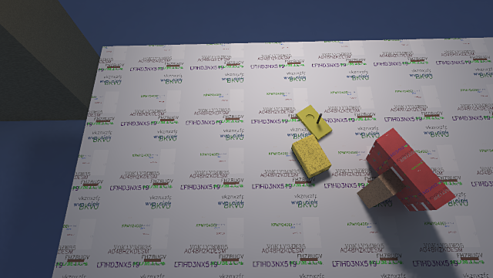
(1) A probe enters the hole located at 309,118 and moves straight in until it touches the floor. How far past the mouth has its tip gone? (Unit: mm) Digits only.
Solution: 5
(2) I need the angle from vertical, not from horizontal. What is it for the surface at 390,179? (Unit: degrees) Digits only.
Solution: 90
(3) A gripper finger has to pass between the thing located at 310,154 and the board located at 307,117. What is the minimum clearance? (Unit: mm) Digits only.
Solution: 10
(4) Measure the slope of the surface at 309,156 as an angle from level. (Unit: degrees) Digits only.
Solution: 0
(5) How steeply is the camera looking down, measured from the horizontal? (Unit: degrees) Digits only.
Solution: 67
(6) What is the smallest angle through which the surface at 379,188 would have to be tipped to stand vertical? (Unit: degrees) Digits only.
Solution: 0
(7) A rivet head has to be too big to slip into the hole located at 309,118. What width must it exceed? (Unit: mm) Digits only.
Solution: 25
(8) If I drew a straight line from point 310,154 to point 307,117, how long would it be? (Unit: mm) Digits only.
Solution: 119
